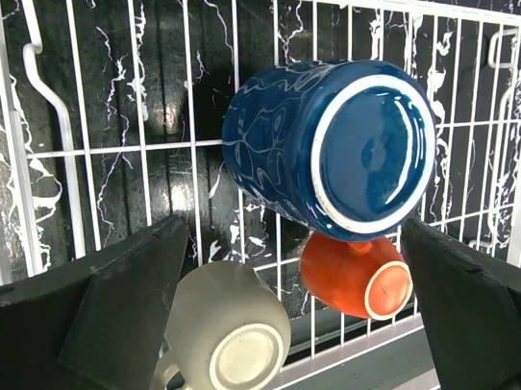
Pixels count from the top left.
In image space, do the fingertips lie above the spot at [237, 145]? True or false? False.
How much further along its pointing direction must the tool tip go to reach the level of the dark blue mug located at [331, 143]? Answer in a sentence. For the fingertips to be even with the dark blue mug located at [331, 143], the arm must advance 3 centimetres.
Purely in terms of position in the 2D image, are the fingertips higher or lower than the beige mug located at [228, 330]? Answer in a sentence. In the 2D image, the fingertips appear higher than the beige mug located at [228, 330].
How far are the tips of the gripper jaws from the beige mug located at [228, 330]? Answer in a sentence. Measured from the fingertips, the beige mug located at [228, 330] is 7 centimetres away.
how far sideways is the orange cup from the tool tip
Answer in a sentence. For the fingers to line up with the orange cup, the hand should shift 4 centimetres to the right.
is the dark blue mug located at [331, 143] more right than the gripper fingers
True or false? True.
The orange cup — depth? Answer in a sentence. In camera coordinates, the orange cup has a depth of 22 centimetres.
